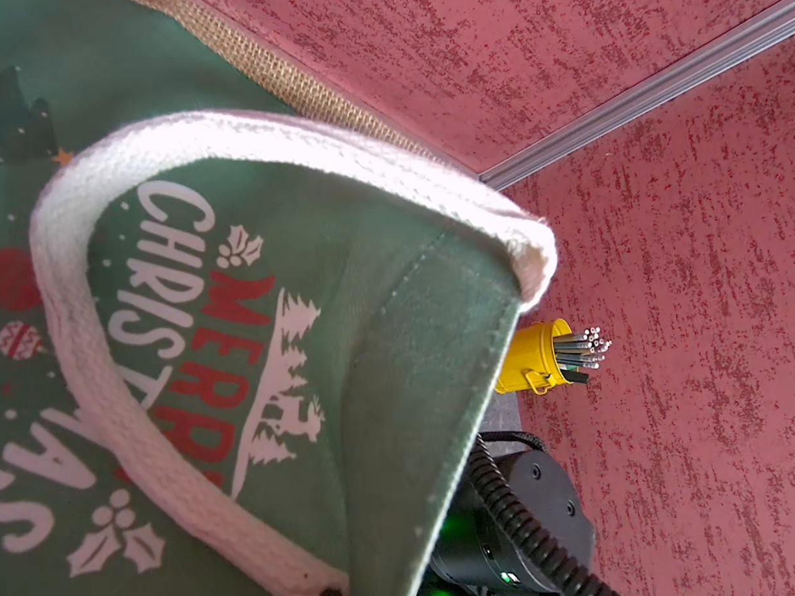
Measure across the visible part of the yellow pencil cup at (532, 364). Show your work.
Physical span ≈ 9.2 cm
Edge pixels: (531, 388), (536, 324)
Apparent span = √((536 - 531)² + (388 - 324)²) = 64 px
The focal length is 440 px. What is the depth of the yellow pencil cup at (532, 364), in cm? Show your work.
Distance from the camera = focal length · physical span / apparent span = 440 · 9.2 / 64 = 63.2 cm
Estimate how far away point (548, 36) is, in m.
0.563
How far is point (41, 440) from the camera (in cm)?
12.7
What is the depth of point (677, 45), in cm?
60.8
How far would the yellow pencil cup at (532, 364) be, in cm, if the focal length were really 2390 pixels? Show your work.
Distance from the camera = focal length · physical span / apparent span = 2390 · 9.2 / 64 = 343.6 cm
